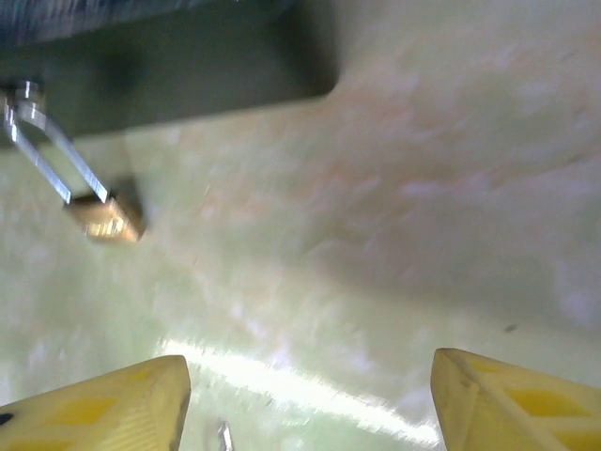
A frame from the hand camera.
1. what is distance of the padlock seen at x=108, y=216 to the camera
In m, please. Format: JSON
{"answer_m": 0.172}
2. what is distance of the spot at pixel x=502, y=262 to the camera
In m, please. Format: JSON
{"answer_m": 0.149}
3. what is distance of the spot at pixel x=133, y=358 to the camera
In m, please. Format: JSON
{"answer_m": 0.192}
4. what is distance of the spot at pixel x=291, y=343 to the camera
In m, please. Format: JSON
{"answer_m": 0.170}
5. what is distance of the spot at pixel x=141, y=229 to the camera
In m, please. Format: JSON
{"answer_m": 0.187}
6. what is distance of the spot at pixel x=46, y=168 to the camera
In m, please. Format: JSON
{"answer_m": 0.165}
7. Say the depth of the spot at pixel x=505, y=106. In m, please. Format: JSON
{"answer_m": 0.149}
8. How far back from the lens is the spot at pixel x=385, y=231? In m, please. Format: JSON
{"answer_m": 0.161}
